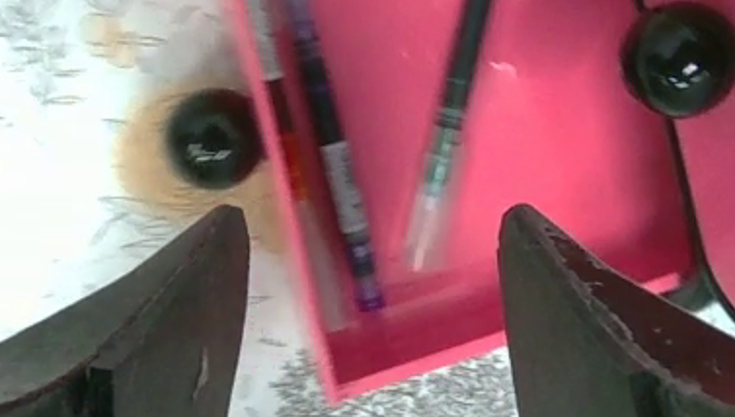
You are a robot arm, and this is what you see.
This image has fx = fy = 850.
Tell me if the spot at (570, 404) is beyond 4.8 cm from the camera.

Yes

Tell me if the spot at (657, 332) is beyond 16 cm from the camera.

No

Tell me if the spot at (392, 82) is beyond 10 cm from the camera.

Yes

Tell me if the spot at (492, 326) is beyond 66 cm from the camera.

No

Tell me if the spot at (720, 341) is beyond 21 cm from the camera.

No

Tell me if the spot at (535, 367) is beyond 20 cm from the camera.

No

